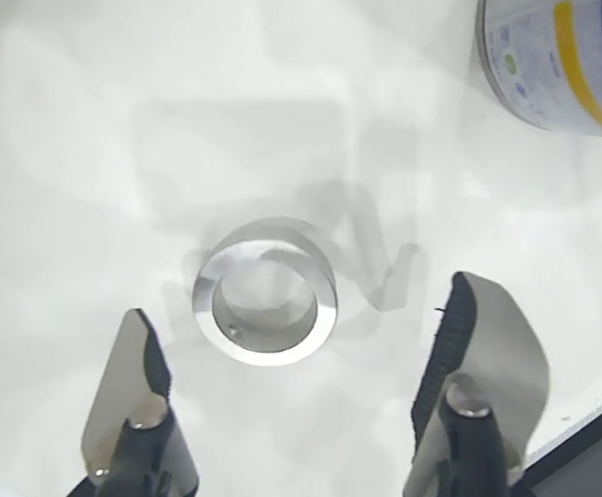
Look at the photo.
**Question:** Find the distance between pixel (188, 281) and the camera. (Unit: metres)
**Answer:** 0.151m

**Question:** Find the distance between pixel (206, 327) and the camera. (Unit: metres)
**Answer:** 0.141m

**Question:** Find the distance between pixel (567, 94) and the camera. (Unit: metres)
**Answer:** 0.092m

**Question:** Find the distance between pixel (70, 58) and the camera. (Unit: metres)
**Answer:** 0.127m

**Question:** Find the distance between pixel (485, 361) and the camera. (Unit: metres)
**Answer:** 0.088m

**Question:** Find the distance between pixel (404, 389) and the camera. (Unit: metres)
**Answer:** 0.167m

